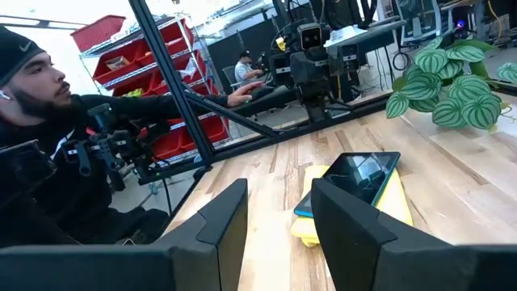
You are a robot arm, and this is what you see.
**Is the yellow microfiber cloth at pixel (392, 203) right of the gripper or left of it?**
Right, I think.

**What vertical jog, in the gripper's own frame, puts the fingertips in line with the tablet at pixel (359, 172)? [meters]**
The gripper should go 0.136 m down.

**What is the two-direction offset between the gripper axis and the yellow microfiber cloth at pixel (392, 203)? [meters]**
Go 0.166 m right and 0.136 m down.

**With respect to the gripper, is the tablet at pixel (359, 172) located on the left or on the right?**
Right, I think.

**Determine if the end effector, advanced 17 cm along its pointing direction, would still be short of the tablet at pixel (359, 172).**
yes

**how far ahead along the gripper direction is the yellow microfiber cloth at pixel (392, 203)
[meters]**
I'd say 0.203 m.

